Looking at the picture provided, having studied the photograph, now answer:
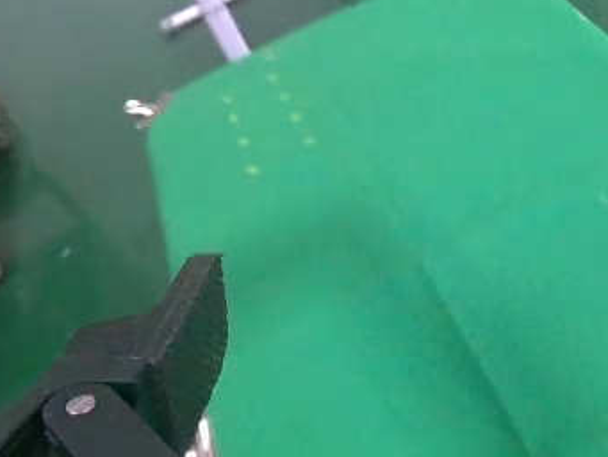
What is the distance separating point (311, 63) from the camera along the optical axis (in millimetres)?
1110

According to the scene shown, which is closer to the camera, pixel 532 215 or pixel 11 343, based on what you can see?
pixel 532 215

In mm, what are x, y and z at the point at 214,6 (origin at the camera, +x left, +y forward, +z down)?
(204, 1915, -529)

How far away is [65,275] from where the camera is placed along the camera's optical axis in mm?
2024

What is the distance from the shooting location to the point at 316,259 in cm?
83.4

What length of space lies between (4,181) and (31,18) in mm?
1114

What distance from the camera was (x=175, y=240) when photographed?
3.139ft

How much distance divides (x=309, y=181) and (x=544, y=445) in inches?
17.69

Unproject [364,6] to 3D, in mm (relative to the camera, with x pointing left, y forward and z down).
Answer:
(-93, 1161, -330)

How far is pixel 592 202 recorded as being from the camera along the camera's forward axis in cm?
72.3

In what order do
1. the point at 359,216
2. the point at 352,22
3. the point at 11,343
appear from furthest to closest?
the point at 11,343 > the point at 352,22 > the point at 359,216

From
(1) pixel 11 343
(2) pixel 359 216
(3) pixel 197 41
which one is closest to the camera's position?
(2) pixel 359 216

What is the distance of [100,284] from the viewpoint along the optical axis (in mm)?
1944

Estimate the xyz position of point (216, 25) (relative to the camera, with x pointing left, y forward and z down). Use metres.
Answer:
(0.200, 1.922, -0.484)

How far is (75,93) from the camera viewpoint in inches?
105.87

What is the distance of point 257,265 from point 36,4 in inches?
114.29

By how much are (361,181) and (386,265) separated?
0.460 feet

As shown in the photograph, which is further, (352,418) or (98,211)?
(98,211)

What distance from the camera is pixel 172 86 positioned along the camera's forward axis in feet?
8.12

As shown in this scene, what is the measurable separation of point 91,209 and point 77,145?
0.35 meters

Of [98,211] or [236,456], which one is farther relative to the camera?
[98,211]

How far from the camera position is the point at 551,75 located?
0.87 meters

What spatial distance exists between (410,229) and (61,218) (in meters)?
1.59
